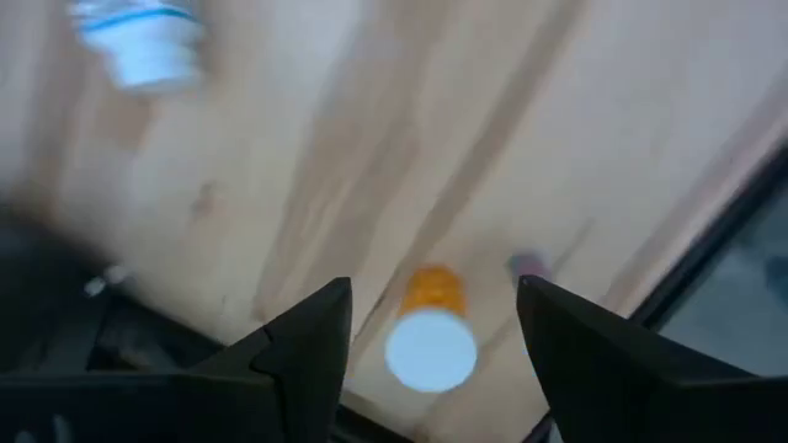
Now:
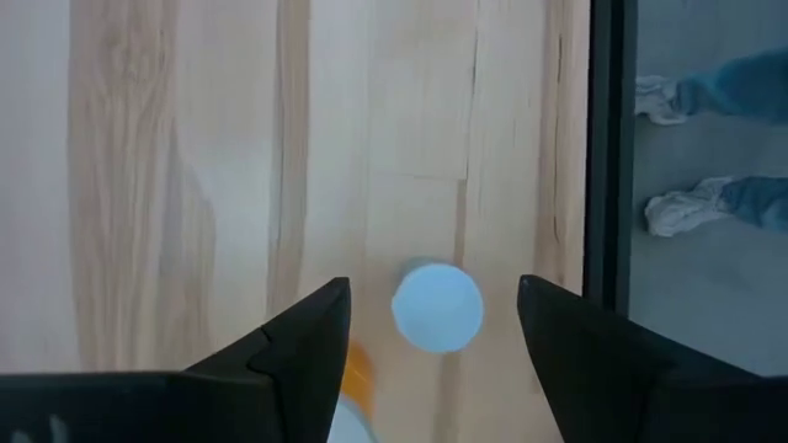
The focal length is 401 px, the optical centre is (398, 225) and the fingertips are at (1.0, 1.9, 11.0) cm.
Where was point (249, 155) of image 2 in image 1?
[461, 123]
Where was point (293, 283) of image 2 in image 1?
[433, 241]
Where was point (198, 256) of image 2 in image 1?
[388, 184]
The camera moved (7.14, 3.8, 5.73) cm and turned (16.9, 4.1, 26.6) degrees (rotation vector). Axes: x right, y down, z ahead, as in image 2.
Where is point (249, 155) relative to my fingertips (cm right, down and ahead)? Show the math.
In image 1: (461, 123)
Lens distortion: small
With the camera's turn undone = (461, 123) rotated by (-16.9, -4.1, -26.6) degrees = (407, 230)
Parallax in x = 407 - 249 = 158 px
Pixels from centre = 407 - 398 = 9 px
Depth = (focal length × move right - pixels from centre × move ahead) / parallax = (401 × 7.14 - 9 × 5.73) / 158 = (2863.14 - 51.57) / 158 = 2811.57 / 158 = 17.8 cm
Right of the camera = (x - centre x) × depth / focal length = (249 - 398) × 17.8 / 401 = -6.6 cm
Down from the camera = (y - centre y) × depth / focal length = (155 - 225) × 17.8 / 401 = -3.1 cm
From the fingertips = (right, down, depth) - fingertips = (-6.6, -3.1, 17.8) - (1.0, 1.9, 11.0) = (-7.6, -5.0, 6.8) cm
Is that point where the fingertips would close? no
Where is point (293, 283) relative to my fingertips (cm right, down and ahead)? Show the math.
In image 1: (433, 241)
Lens distortion: small
With the camera's turn undone = (433, 241) rotated by (-16.9, -4.1, -26.6) degrees = (438, 348)
Parallax in x = 438 - 293 = 145 px
Pixels from centre = 438 - 398 = 40 px
Depth = (focal length × move right - pixels from centre × move ahead) / parallax = (401 × 7.14 - 40 × 5.73) / 145 = (2863.14 - 229.2) / 145 = 2633.94 / 145 = 18.2 cm
Right of the camera = (x - centre x) × depth / focal length = (293 - 398) × 18.2 / 401 = -4.8 cm
Down from the camera = (y - centre y) × depth / focal length = (283 - 225) × 18.2 / 401 = 2.6 cm
From the fingertips = (right, down, depth) - fingertips = (-4.8, 2.6, 18.2) - (1.0, 1.9, 11.0) = (-5.8, 0.7, 7.2) cm
Is that point where the fingertips would close? no
